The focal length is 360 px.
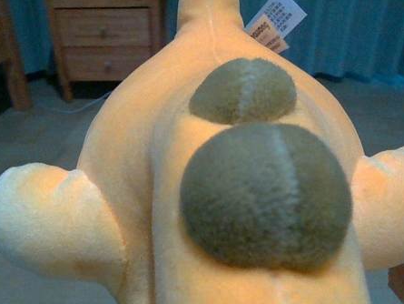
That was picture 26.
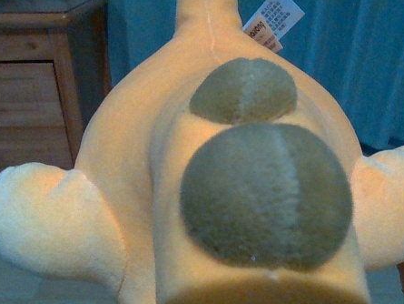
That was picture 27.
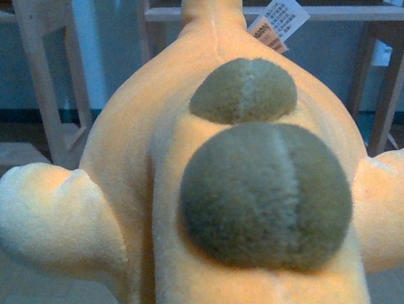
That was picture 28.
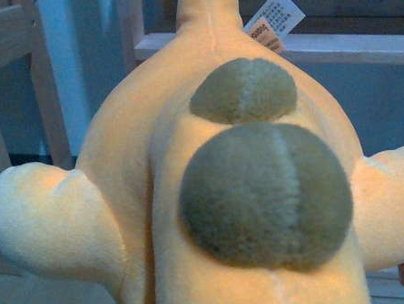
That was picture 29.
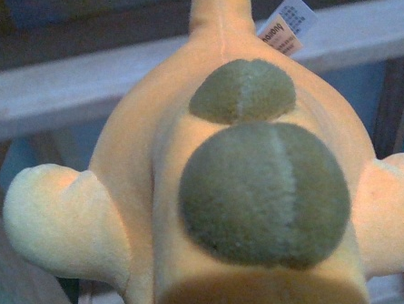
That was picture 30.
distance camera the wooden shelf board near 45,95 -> 11.5 inches.
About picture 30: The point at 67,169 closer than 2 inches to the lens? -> No.
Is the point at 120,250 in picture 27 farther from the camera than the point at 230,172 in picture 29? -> Yes.
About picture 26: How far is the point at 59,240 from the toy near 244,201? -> 3.4 inches.
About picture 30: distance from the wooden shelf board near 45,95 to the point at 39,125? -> 1.3 inches.
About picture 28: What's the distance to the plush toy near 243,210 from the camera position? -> 1.9 inches.
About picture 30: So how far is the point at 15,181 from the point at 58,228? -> 1.1 inches.
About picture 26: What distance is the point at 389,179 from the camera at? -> 4.9 inches.
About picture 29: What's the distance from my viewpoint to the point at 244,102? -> 2.5 inches.
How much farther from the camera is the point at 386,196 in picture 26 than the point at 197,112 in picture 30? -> 2.0 inches.
